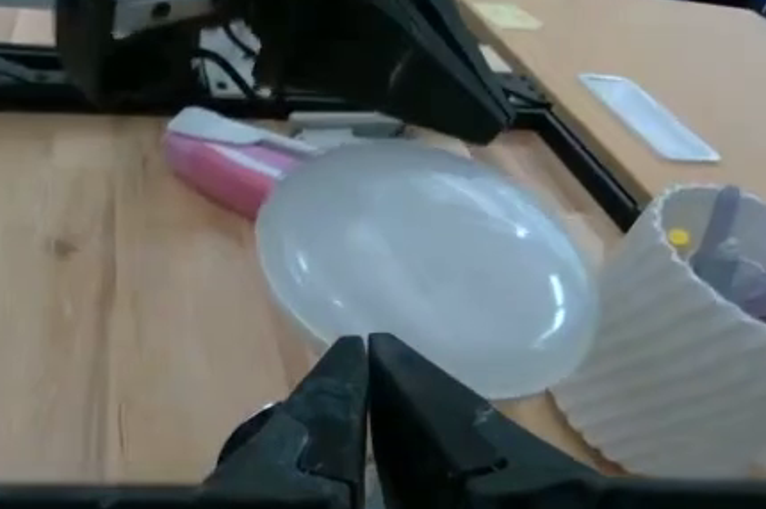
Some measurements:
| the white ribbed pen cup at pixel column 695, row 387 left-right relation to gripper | right |
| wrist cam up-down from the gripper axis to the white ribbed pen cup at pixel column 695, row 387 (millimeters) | down: 84 |
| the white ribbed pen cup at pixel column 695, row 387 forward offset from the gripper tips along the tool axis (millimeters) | 126 |
